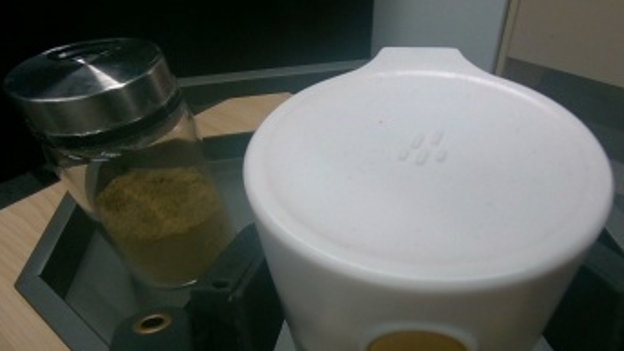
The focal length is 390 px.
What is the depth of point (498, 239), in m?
0.049
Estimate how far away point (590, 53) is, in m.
1.187
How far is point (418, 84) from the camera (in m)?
0.074
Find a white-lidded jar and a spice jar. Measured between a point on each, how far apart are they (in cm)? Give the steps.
White-lidded jar: at (429, 176), depth ≈ 5.7 cm
Spice jar: at (94, 93), depth ≈ 12.2 cm
Gap across the image ≈ 10.0 cm
Depth gap = 12.2 - 5.7 = 6.5 cm
Distance = √(gap across the image² + depth gap²) = √(10.0² + 6.5²) = 11.9 cm
